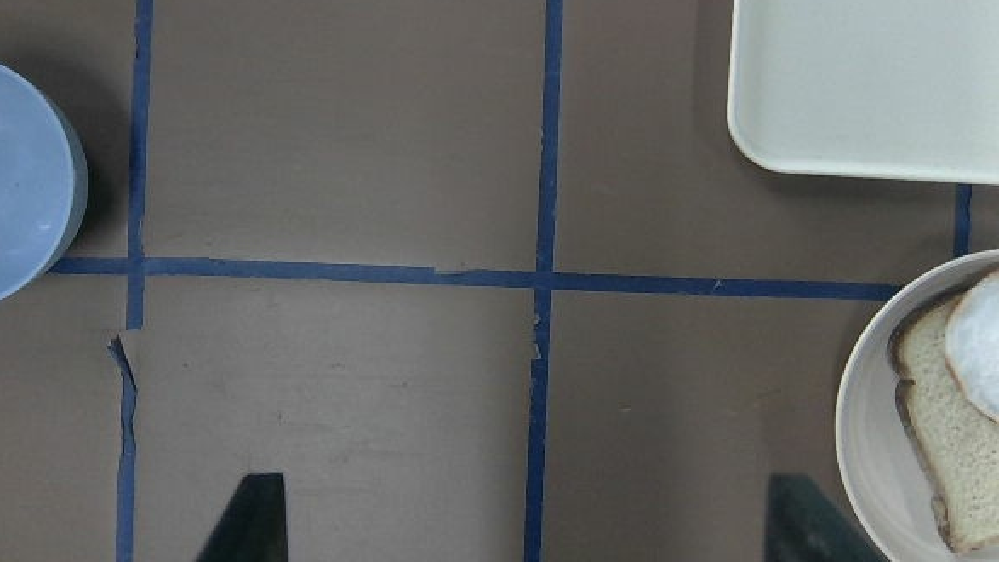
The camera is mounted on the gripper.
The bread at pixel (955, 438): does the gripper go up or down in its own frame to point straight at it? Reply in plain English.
It's down.
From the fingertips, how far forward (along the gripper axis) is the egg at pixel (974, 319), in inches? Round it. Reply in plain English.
Approximately 11 inches.
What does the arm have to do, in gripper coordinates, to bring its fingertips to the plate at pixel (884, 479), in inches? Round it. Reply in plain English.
Move 9 inches right, 5 inches down and 11 inches forward.
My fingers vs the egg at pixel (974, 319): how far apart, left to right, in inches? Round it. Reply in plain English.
Should be 11 inches right.
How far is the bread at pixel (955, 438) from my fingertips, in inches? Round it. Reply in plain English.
Close to 15 inches.
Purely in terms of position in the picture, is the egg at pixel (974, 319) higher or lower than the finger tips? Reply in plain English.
The egg at pixel (974, 319) is higher in the picture.
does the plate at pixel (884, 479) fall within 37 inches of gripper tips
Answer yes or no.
yes
